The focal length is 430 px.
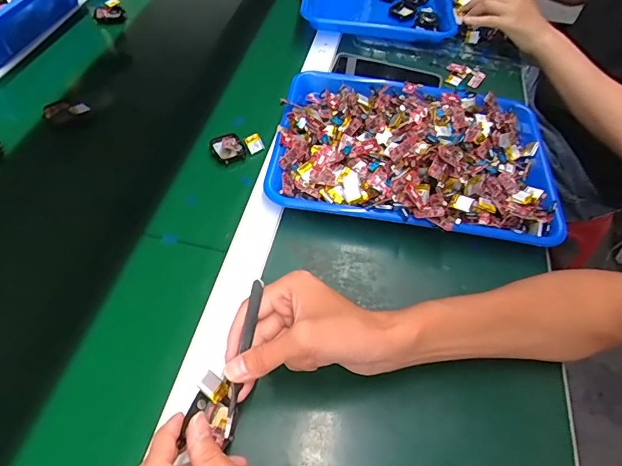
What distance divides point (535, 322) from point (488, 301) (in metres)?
0.044

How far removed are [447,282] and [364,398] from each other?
0.158 metres

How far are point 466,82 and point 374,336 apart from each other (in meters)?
0.500

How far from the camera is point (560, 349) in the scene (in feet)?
1.232

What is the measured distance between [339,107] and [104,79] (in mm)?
990

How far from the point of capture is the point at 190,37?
1.931 metres

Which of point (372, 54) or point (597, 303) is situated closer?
point (597, 303)

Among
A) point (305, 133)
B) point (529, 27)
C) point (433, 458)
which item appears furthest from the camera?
point (529, 27)

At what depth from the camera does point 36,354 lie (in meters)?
0.570

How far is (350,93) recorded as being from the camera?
21.30 inches

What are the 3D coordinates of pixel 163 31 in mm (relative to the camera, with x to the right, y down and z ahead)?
(-664, -907, 1950)

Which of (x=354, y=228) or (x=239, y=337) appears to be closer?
(x=239, y=337)

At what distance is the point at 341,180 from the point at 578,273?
245mm

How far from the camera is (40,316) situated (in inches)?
22.49

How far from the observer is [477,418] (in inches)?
14.60

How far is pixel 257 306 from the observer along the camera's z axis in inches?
13.93

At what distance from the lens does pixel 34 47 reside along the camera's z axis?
0.650 m

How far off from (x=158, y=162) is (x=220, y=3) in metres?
0.840

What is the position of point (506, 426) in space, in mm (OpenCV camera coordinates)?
(165, 163, 364)

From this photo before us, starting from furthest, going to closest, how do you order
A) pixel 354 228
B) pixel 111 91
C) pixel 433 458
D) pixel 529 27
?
pixel 111 91
pixel 529 27
pixel 354 228
pixel 433 458

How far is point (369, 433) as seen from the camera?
14.09 inches

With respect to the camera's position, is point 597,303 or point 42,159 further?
point 42,159

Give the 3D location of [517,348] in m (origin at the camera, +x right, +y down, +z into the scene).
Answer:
(0.177, 0.099, 0.371)
